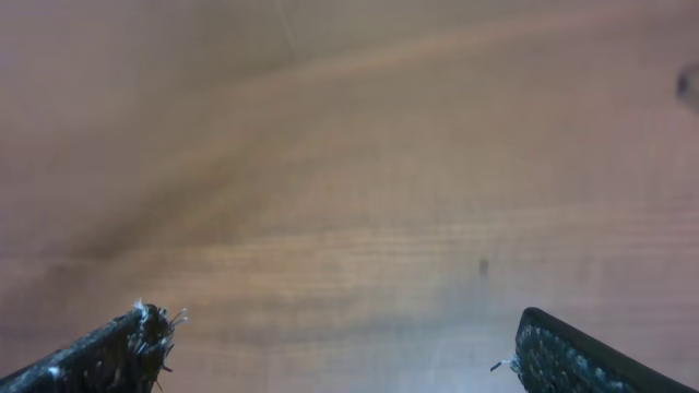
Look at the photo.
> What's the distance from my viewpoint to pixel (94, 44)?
Approx. 60.3 cm.
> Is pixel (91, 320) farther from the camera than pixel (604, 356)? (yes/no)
Yes.
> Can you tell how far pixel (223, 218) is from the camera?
Approx. 33.4 cm.
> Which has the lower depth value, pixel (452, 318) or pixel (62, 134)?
Pixel (452, 318).
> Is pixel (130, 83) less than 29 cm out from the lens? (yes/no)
No.
